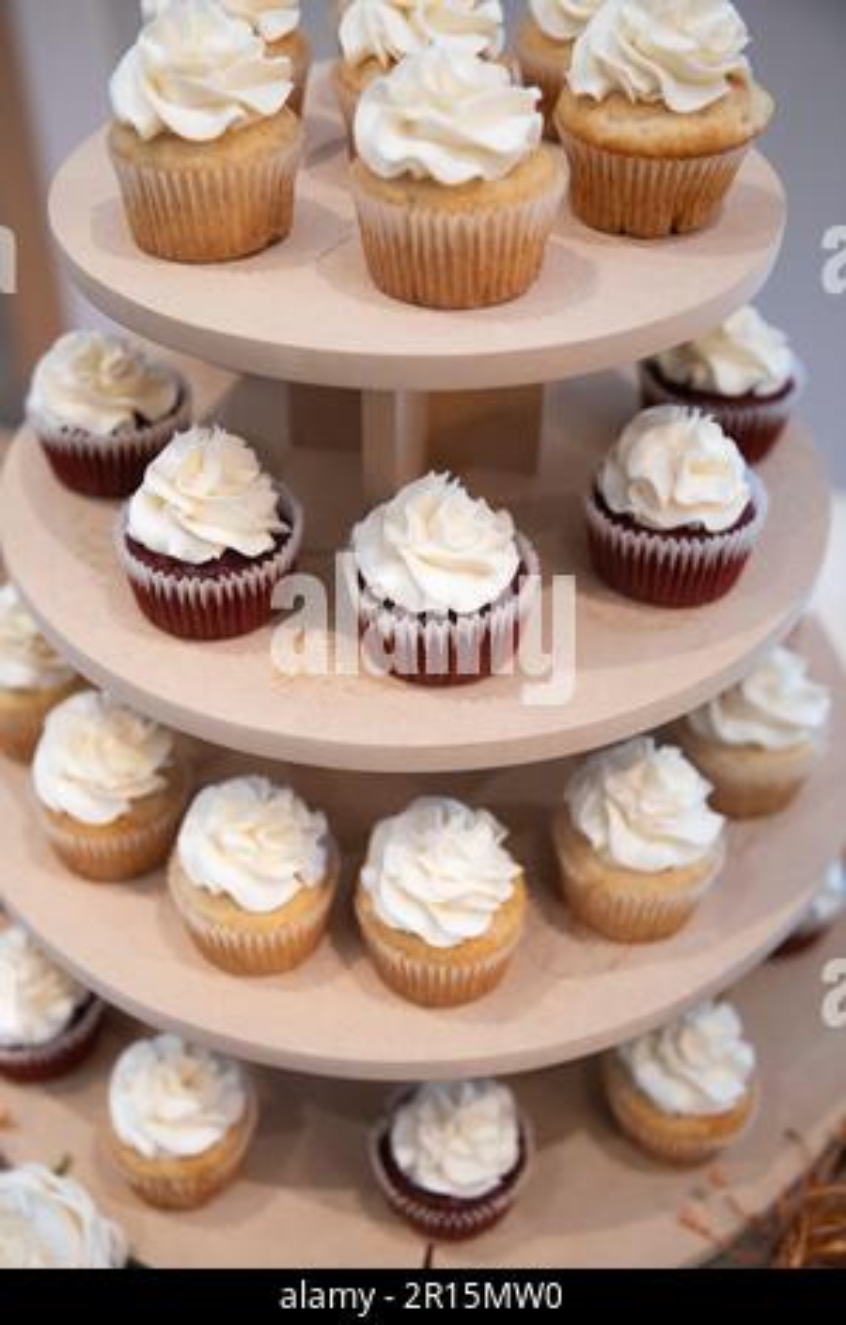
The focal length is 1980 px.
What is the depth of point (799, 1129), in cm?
93.9
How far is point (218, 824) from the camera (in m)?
0.771
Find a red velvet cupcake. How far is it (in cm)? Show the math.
Position in the image: (210, 539)
Edge pixels: (204, 638), (215, 429)
Apparent size = sqrt((215 - 204)**2 + (638 - 429)**2) = 209 px
Physical size ~ 7.7 cm
Distance from the camera = focal length * physical size / apparent size = 1980 * 7.7 / 209 = 72.9 cm
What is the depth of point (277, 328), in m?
0.655
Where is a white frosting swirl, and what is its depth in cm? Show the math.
Position in the image: (446, 119)
Edge pixels: (356, 122), (542, 119)
Apparent size = sqrt((542 - 356)**2 + (122 - 119)**2) = 186 px
Physical size ~ 6.2 cm
Distance from the camera = focal length * physical size / apparent size = 1980 * 6.2 / 186 = 66.0 cm
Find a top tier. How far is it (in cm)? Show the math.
Position in the image: (390, 336)
Edge pixels: (74, 274), (751, 297)
Apparent size = sqrt((751 - 74)**2 + (297 - 274)**2) = 677 px
Physical size ~ 23.0 cm
Distance from the camera = focal length * physical size / apparent size = 1980 * 23.0 / 677 = 67.3 cm
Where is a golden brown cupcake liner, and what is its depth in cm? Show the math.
Position in the image: (458, 249)
Edge pixels: (365, 252), (545, 243)
Apparent size = sqrt((545 - 365)**2 + (252 - 243)**2) = 180 px
Physical size ~ 6.0 cm
Distance from the camera = focal length * physical size / apparent size = 1980 * 6.0 / 180 = 66.0 cm
